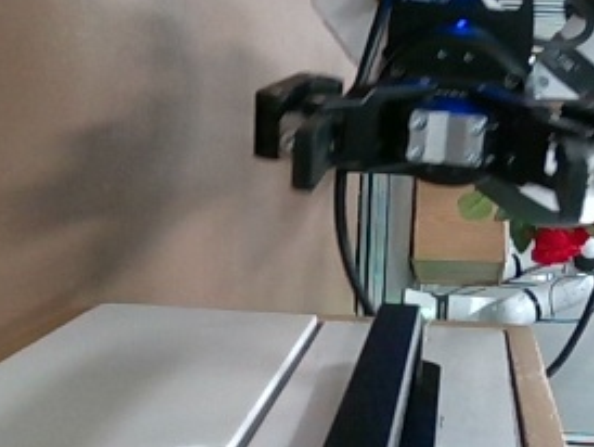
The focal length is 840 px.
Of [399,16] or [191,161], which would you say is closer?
[399,16]

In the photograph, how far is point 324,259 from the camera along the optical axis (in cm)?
114.2

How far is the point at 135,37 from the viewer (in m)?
0.457

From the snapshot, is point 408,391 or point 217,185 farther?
point 217,185

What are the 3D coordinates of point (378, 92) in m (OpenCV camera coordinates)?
(0.038, -0.060, 0.385)

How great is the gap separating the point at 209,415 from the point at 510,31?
251 mm

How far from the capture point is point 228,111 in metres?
0.638

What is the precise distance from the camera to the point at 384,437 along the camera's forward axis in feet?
0.541

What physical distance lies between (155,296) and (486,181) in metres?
0.207

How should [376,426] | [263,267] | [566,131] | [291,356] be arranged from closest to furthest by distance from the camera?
[376,426]
[291,356]
[566,131]
[263,267]

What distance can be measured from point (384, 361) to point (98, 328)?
0.175 meters

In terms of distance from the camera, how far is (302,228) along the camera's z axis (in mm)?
961

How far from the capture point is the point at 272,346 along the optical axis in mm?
320

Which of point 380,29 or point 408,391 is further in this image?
point 380,29

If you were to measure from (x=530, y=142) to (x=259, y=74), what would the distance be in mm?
387

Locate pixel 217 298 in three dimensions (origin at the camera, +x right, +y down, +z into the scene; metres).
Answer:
(-0.056, 0.055, 0.630)

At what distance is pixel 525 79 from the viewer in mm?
405

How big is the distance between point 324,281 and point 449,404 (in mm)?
890

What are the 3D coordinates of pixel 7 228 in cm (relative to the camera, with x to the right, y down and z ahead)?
(-11.0, 0.2, 33.9)

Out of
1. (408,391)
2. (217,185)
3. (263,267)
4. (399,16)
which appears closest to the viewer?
(408,391)

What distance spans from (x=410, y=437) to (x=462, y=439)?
2.5cm

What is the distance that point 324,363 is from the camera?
30.2 cm

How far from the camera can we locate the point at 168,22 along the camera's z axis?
19.86 inches
